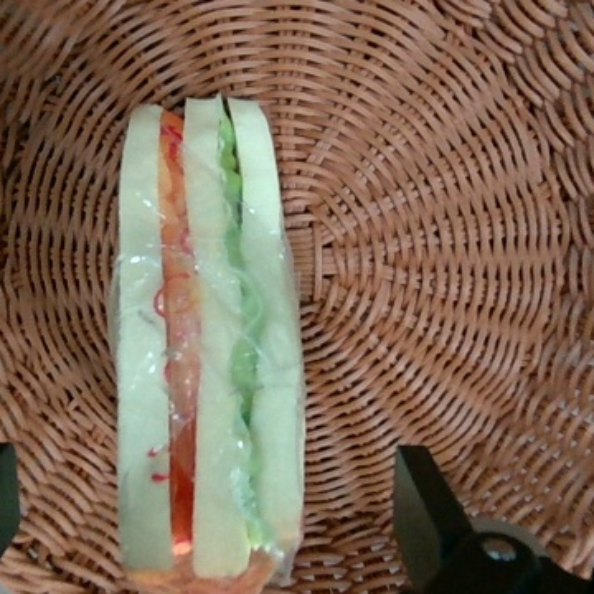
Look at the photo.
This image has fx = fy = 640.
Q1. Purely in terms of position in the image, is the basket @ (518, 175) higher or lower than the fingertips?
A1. Higher.

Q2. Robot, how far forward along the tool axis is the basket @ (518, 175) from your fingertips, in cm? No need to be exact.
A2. Roughly 9 cm.

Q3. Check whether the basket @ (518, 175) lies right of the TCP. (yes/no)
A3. Yes.

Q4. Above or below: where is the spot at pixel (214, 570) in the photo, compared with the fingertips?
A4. Below.

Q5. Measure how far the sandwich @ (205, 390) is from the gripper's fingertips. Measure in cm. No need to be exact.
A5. Roughly 2 cm.

